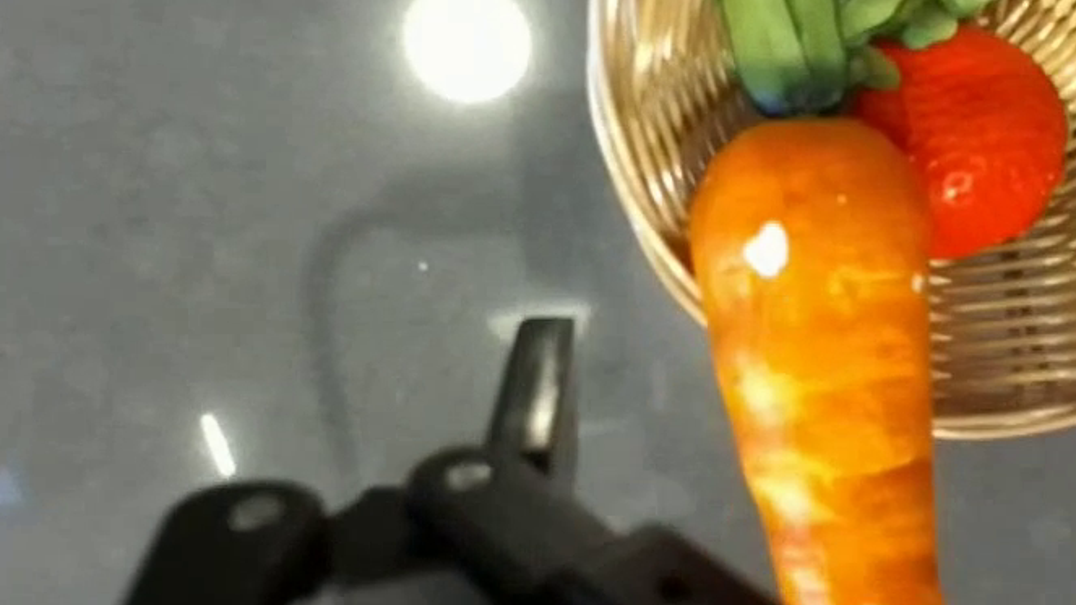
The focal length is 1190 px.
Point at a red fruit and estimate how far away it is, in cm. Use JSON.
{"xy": [974, 107], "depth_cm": 21.0}
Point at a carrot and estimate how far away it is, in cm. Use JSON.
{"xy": [807, 213], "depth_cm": 19.0}
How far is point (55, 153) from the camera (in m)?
0.27
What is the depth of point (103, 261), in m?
0.28
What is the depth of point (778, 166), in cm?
19.3
